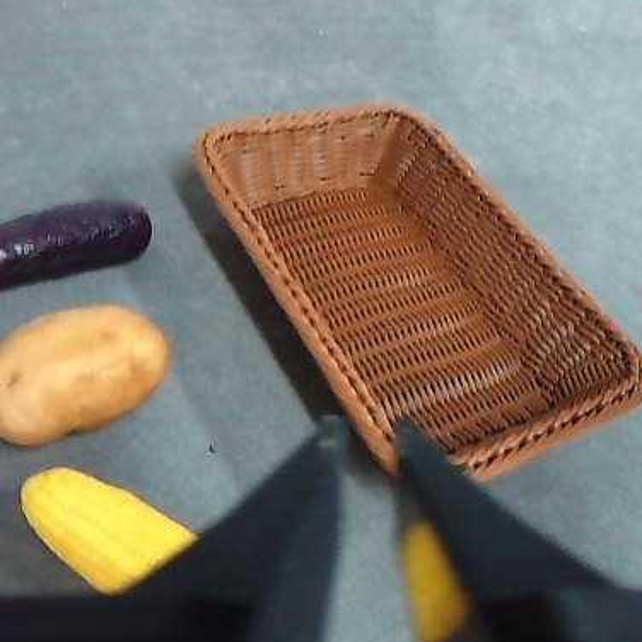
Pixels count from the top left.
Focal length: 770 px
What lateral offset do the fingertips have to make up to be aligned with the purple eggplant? left by 20.1 cm
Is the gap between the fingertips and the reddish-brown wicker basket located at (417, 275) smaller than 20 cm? no
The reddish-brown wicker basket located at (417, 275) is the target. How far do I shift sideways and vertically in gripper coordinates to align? right by 3.5 cm, down by 11.5 cm
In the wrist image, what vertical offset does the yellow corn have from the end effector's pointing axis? down by 14.7 cm
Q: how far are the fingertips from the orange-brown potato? roughly 28.1 cm
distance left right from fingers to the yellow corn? left by 11.7 cm
